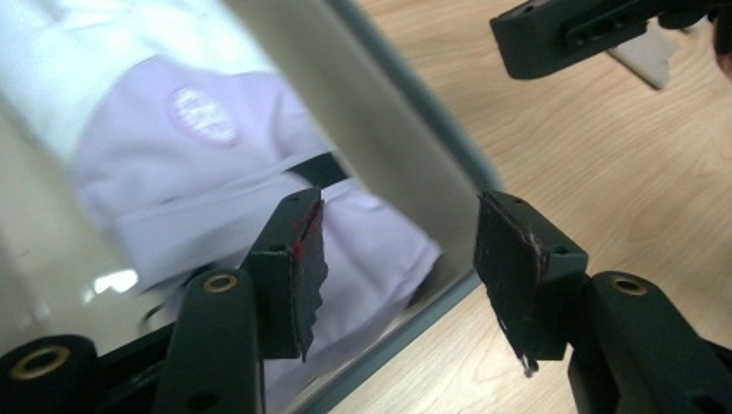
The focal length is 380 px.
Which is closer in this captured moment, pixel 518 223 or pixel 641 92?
pixel 518 223

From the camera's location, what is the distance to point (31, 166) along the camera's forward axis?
7.66 inches

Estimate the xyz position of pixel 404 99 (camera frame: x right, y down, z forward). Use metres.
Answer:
(0.018, -0.051, 0.177)

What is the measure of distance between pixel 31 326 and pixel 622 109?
0.456 m

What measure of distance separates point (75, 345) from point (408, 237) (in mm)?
124

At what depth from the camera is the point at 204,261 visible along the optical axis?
12.1 cm

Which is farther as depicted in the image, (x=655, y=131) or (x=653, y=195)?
(x=655, y=131)

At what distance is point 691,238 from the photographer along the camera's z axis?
0.305 metres

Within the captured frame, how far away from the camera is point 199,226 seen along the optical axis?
0.413 feet

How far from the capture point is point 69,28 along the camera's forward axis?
0.146 meters

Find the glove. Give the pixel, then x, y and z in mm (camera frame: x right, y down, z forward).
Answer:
(216, 163), at (-58, -17, 144)

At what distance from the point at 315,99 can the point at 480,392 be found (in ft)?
0.667

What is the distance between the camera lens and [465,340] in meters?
0.219

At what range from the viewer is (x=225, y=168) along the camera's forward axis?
0.145 m

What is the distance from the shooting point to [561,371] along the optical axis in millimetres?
226

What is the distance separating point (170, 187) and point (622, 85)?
41.3cm

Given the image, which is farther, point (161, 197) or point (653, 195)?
point (653, 195)

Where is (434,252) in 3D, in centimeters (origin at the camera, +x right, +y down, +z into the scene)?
(3.0, 2.0, 16.4)
